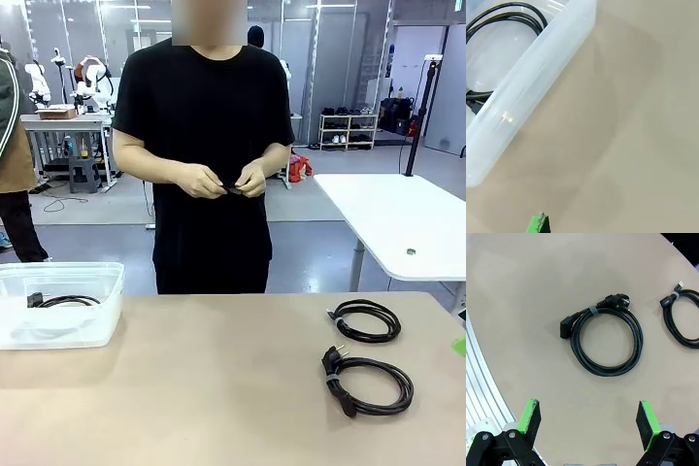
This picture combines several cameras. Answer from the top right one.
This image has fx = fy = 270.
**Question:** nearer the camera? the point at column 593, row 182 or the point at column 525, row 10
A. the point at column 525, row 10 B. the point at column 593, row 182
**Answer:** B

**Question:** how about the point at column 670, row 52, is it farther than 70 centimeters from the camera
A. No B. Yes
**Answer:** A

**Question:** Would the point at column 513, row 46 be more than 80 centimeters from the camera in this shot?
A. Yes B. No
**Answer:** B

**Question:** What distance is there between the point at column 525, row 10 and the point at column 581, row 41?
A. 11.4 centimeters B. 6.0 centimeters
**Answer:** A

